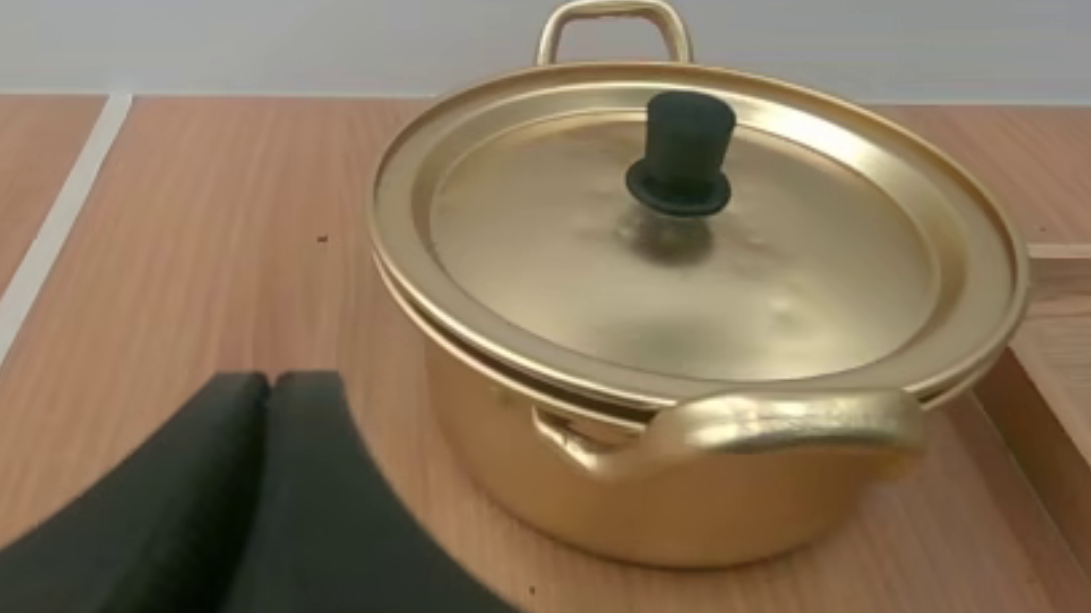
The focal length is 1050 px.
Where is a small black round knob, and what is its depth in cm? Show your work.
Pixel: (678, 181)
Opposite edges: (676, 216), (685, 93)
Apparent span = √((685 - 676)² + (216 - 93)²) = 123 px
Actual span ≈ 3.3 cm
Distance = focal length · actual span / apparent span = 1050 · 3.3 / 123 = 28.2 cm
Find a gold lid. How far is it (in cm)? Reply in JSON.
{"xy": [861, 262], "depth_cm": 26.7}
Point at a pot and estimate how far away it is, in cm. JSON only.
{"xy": [694, 289], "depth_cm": 25.5}
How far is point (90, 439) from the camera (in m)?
0.315
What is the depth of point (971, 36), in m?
0.475
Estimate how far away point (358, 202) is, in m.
0.428
